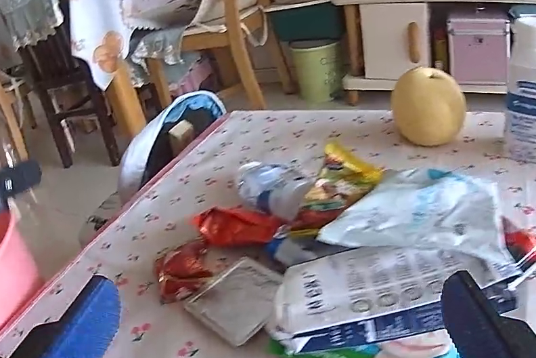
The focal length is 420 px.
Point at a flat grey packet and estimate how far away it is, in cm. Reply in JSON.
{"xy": [237, 306], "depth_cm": 27.4}
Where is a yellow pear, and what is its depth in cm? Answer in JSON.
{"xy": [427, 116], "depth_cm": 39.4}
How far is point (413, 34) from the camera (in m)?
1.361
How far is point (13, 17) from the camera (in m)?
1.266
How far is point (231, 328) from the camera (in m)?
0.259
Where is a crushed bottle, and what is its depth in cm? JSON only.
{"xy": [275, 184], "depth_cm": 36.1}
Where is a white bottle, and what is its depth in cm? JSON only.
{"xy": [528, 92], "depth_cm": 32.9}
